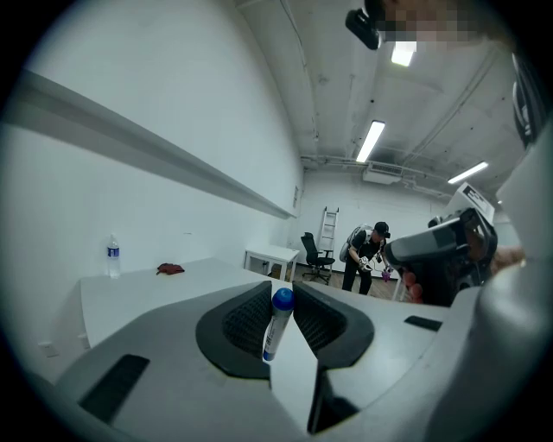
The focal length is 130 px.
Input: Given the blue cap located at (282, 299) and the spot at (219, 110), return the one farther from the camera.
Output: That's the spot at (219, 110).
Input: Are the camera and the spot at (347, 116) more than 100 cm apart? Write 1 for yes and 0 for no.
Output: 1
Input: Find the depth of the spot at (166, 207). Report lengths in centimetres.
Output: 55.6 cm from the camera.
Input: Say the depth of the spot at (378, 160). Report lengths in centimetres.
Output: I'd estimate 242.3 cm.
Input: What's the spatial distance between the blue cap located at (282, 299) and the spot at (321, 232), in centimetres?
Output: Close to 344.4 cm.
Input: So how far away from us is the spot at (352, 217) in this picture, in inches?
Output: Somewhere near 124.6 in.
